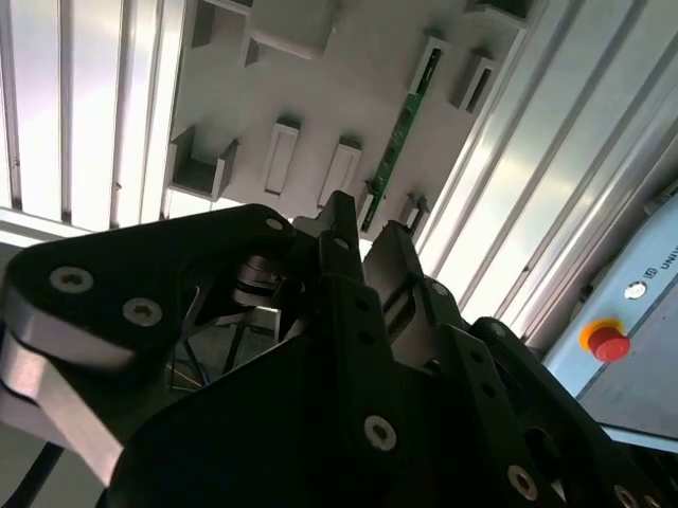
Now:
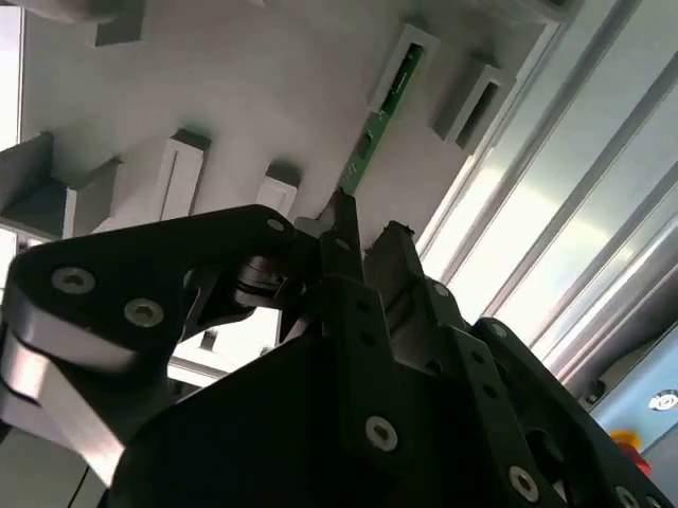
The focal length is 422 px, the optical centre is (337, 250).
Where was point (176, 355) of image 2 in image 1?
hidden
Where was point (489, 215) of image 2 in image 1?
[494, 162]
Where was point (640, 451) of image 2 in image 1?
[625, 334]
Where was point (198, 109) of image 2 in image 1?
[292, 103]
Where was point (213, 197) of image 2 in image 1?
[301, 164]
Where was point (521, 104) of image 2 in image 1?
[510, 81]
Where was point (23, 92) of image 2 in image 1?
[176, 102]
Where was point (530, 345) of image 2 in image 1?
[534, 263]
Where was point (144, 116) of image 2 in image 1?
[256, 111]
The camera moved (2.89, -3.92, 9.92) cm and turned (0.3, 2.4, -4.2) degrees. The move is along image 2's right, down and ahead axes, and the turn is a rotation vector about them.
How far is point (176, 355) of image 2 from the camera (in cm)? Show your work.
Same point in image 1: hidden, so can't triangulate
Depth ~ 28.6 cm
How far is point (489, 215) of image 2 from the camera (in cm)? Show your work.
Same point in image 1: (494, 162)
Lens distortion: small
With the camera's turn undone = (494, 162) rotated by (-0.3, -2.4, 4.2) degrees = (480, 176)
Parallax in y = 176 - 215 = -39 px
Pixels from centre = 176 - 250 = -74 px
Depth = (focal length * move down - pixels from centre * move ahead) / parallax = (422 * (-3.92) - (-74) * 9.92) / (-39) = (-1654.24 - (-734.08)) / (-39) = -920.16 / (-39) = 23.6 cm
